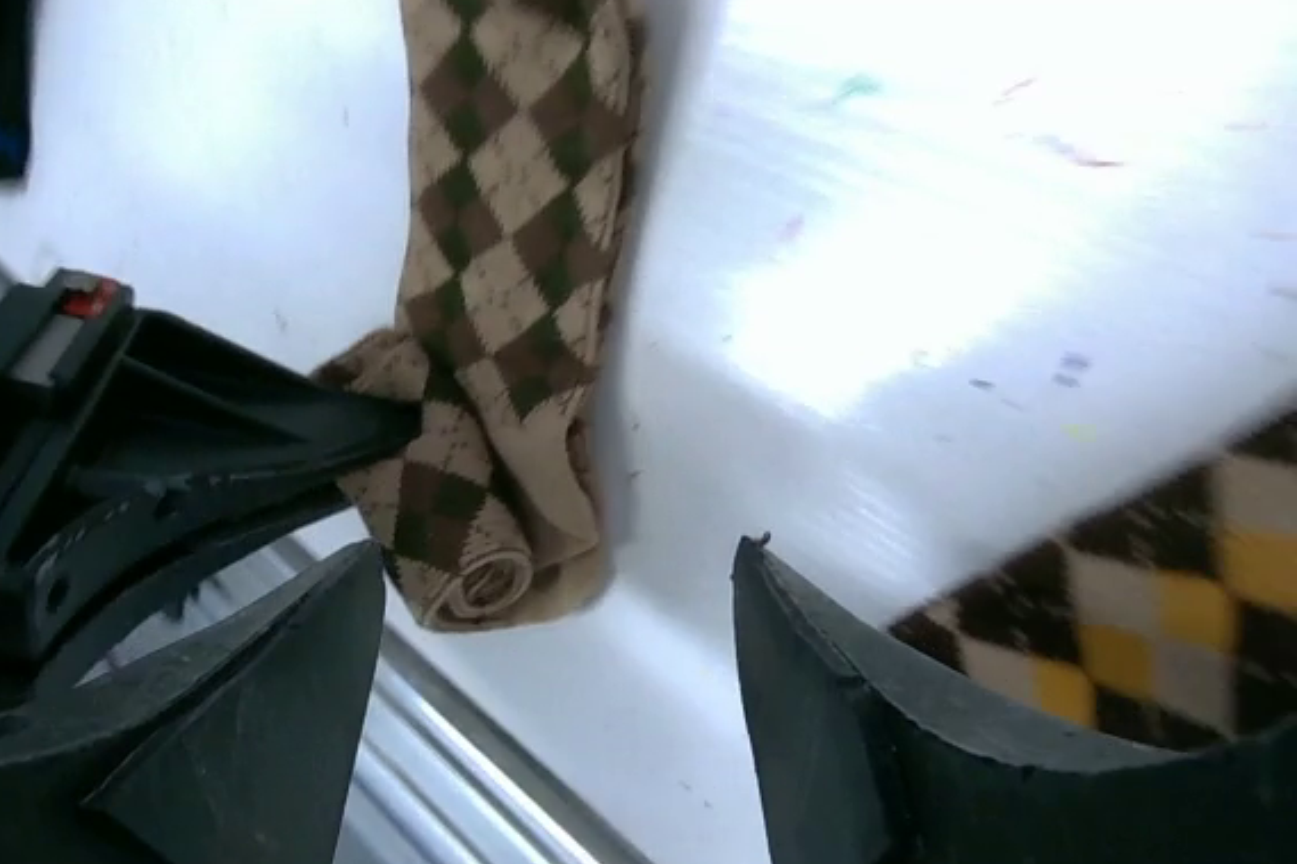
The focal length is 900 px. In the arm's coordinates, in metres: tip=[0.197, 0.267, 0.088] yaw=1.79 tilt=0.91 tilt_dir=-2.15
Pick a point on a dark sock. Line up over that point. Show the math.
Dark sock: pixel (1138, 600)
Going straight down, the gripper lands at: (794, 468)
Error right in the image ≈ 0.073 m
Error up in the image ≈ -0.008 m
Image right, in the arm's axes = (cos(yaw), sin(yaw)) = (cos(1.79), sin(1.79)) = (-0.217, 0.976)
Image up, in the arm's axes = (-sin(yaw), cos(yaw)) = (-0.976, -0.217)
Move = error right * image right + error up * image up = 0.073 * (-0.217, 0.976) + (-0.008) * (-0.976, -0.217) = (-0.008, 0.073) m
New position = tip + move = (0.197, 0.267) + (-0.008, 0.073) = (0.189, 0.340) m
Distance to move = sqrt((-0.008)^2 + 0.073^2) = 0.073 m
Already lined up (within 0.02 m)? 0.073 >= 0.02, so no
